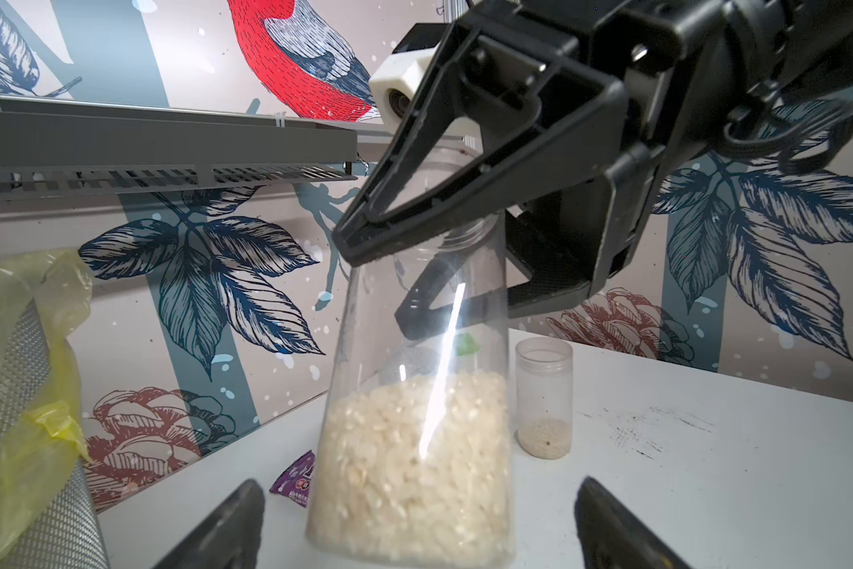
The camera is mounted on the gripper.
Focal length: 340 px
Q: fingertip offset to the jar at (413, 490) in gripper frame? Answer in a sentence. The jar at (413, 490) is 0.001 m left, 0.020 m up and 0.014 m back.
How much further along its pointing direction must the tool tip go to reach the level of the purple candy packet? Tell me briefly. About 0.197 m.
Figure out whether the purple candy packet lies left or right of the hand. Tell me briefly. I'd say left.
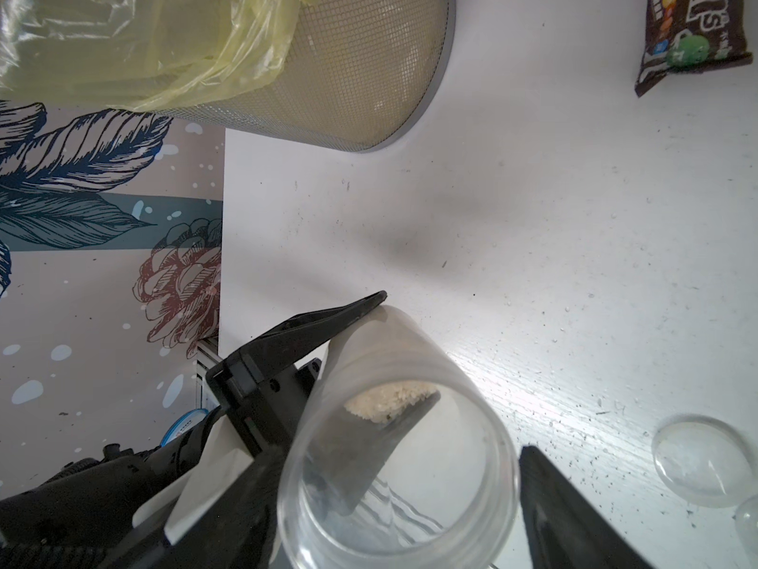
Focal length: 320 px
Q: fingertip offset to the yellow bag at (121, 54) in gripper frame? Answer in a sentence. The yellow bag is 0.121 m left, 0.108 m up and 0.098 m forward.
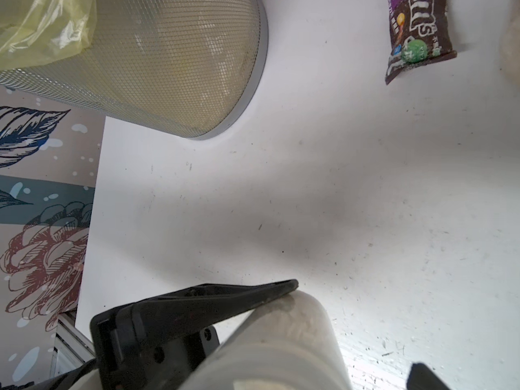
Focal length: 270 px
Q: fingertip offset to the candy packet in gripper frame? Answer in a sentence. The candy packet is 0.106 m right, 0.109 m up and 0.212 m forward.
